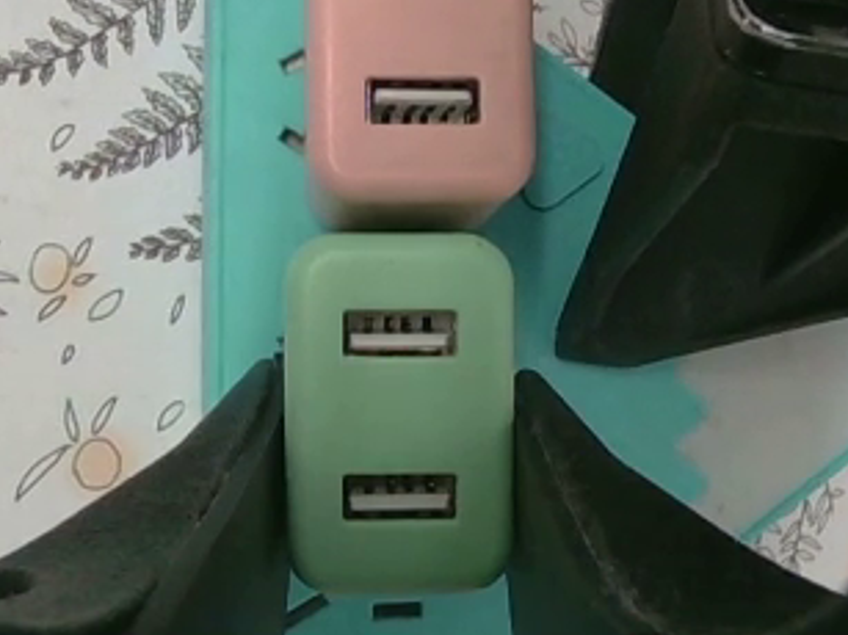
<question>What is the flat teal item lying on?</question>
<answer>A white surface with plant drawings</answer>
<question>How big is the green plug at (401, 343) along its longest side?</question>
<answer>3.9 cm</answer>
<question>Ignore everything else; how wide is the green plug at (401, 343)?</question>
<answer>2.5 cm</answer>
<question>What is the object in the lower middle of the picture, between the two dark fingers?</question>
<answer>A green block with two USB ports</answer>
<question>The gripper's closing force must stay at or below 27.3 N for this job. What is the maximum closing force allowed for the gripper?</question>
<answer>The maximum closing force allowed is 27.3 N.</answer>
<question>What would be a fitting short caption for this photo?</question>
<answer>Gripper around a USB charger</answer>
